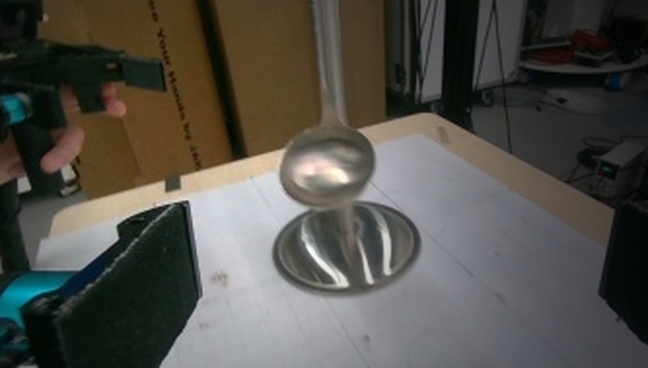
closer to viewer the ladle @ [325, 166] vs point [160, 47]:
the ladle @ [325, 166]
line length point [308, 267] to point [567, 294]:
22.6 cm
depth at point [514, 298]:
33.8 cm
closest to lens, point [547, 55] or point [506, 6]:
point [506, 6]
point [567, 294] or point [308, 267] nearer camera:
point [567, 294]
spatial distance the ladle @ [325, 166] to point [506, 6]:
243.5 cm
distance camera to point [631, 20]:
270.6 cm
